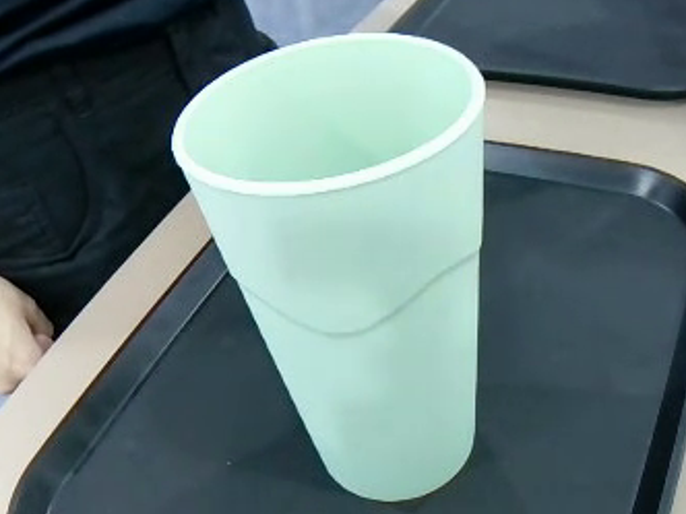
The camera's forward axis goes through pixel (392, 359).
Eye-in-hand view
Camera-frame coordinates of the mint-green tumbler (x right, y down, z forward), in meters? (-0.002, -0.036, 0.180)
